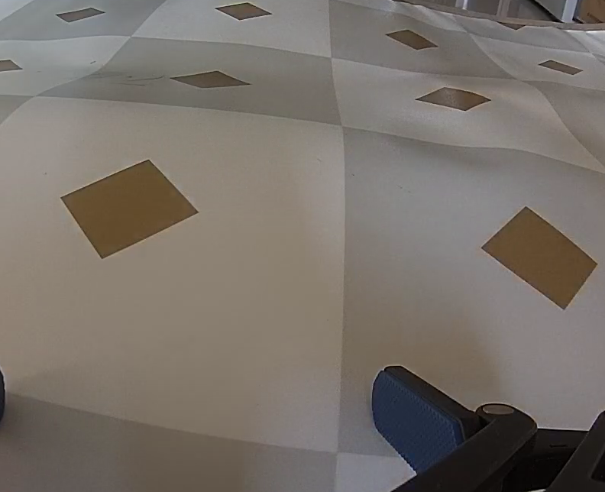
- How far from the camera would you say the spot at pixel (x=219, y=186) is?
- about 23.1 cm
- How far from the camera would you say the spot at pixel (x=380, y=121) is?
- about 32.1 cm
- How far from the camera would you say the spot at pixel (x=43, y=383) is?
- about 14.7 cm
